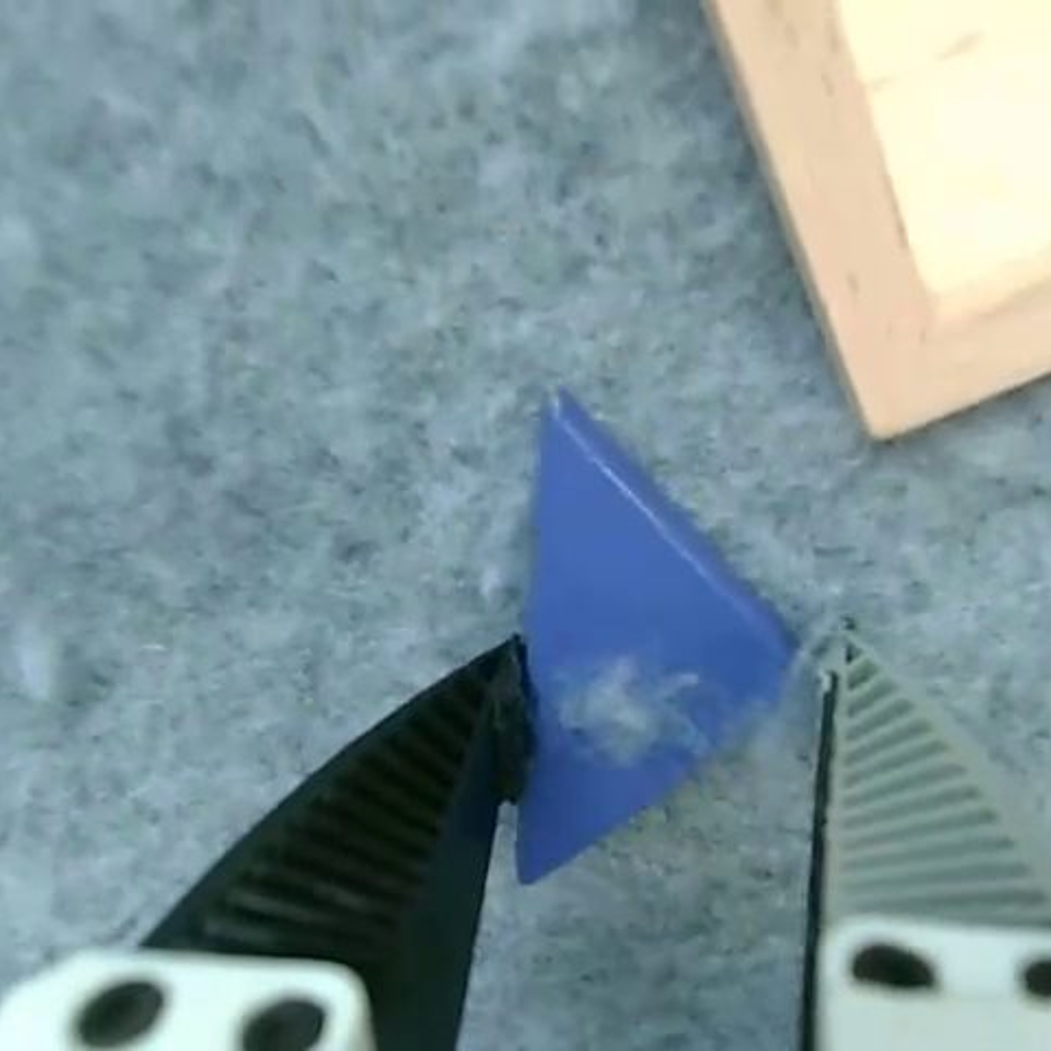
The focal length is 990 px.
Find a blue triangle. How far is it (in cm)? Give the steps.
Pixel: (625, 636)
Endpoints: (523, 636), (792, 646)
Span in pixels = √((792 - 523)² + (646 - 636)²) = 269 px
Physical span ≈ 3.1 cm
Depth = focal length × physical span / span in pixels = 990 × 3.1 / 269 = 11.4 cm
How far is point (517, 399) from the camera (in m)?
0.11
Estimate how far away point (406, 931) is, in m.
0.09
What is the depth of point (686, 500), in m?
0.11
